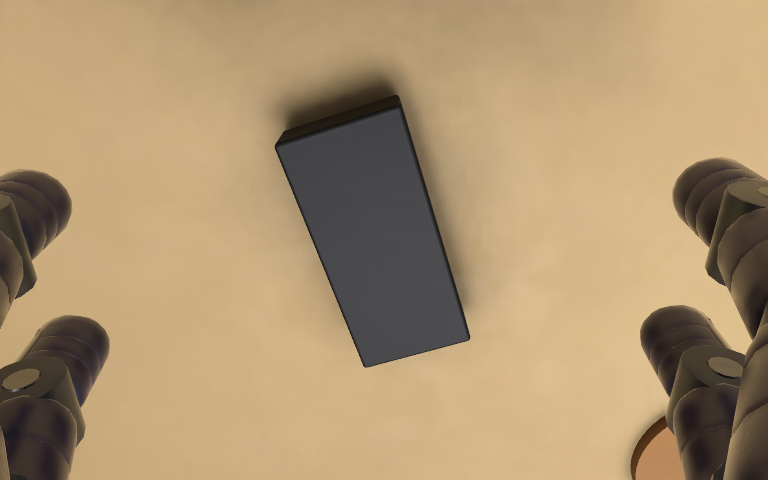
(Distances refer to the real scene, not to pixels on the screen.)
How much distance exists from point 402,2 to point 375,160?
7.2cm

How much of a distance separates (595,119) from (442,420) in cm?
20.2

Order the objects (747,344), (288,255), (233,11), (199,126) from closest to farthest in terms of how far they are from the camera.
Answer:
(233,11)
(199,126)
(288,255)
(747,344)

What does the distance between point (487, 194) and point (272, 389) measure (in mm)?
176

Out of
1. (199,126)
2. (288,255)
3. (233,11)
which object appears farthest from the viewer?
(288,255)

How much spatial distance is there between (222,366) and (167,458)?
8.6 cm

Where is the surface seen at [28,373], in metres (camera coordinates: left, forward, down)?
(0.086, 0.133, 0.032)

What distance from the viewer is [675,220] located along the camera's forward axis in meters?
0.29

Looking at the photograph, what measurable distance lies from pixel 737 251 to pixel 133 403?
0.34m

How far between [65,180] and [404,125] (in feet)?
0.58

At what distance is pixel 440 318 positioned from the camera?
0.28 metres

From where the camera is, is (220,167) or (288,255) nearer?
(220,167)

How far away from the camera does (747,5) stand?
250 millimetres

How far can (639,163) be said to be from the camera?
0.28 meters

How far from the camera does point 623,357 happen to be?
0.33 metres

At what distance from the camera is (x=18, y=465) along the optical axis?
0.355 ft

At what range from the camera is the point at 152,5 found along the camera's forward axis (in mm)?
247

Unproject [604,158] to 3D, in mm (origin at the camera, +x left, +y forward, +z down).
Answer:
(-112, 279, -41)

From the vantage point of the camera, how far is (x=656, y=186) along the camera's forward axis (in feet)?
0.94

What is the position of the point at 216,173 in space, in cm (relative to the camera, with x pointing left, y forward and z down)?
(8.5, 28.0, -3.4)

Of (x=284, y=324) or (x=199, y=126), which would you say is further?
(x=284, y=324)

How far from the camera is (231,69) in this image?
0.26 m

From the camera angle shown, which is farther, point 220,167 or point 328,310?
point 328,310
